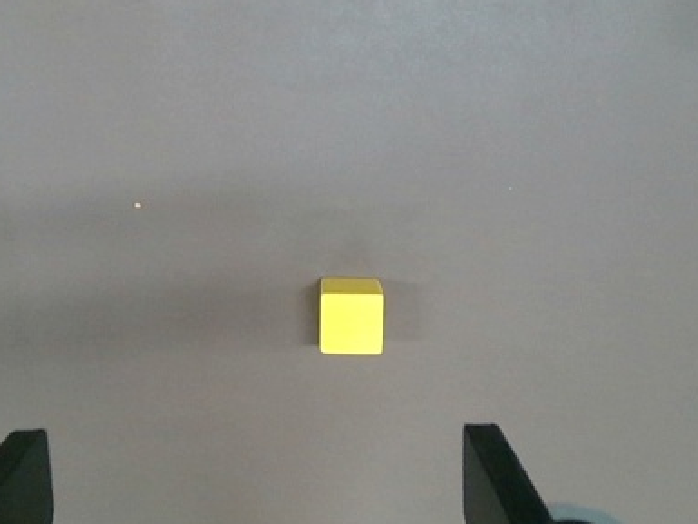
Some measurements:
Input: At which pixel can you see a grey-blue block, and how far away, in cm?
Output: no grey-blue block in this image
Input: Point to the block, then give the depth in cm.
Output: (352,316), 55.4 centimetres
